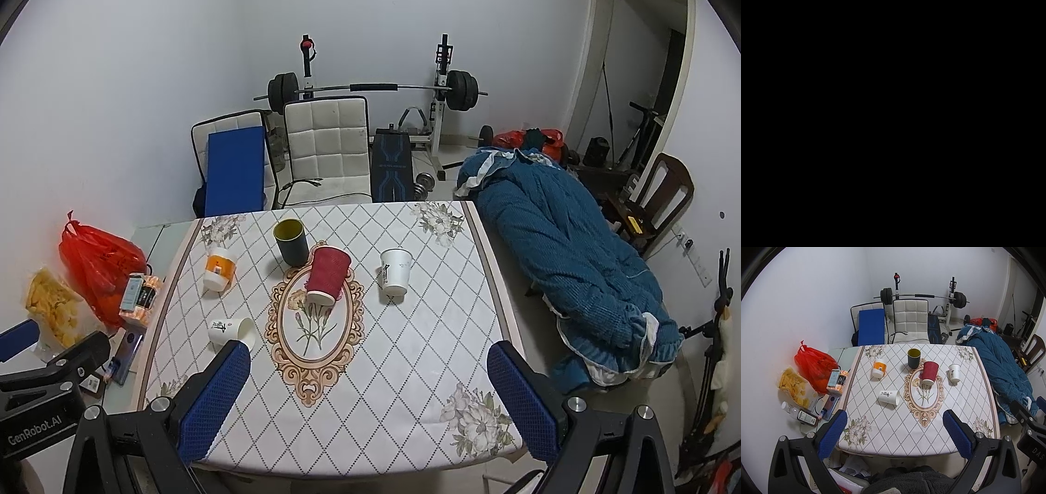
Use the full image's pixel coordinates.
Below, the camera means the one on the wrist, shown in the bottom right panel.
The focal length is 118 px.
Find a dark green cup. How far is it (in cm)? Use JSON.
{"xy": [914, 358], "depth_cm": 58.4}
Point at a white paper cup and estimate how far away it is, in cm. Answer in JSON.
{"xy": [953, 373], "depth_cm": 56.2}
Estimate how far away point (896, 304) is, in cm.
110.2
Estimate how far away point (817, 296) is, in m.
0.57
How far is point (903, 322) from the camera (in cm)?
126.6
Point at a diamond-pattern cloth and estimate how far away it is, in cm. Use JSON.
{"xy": [912, 433], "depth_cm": 47.0}
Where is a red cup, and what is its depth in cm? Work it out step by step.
Location: (930, 373)
Edges: (926, 385), (932, 361)
Size in pixels = sqrt((932 - 926)^2 + (385 - 361)^2) = 25 px
Actual size: about 12.7 cm
Distance = focal length * actual size / size in pixels = 118 * 12.7 / 25 = 59.9 cm
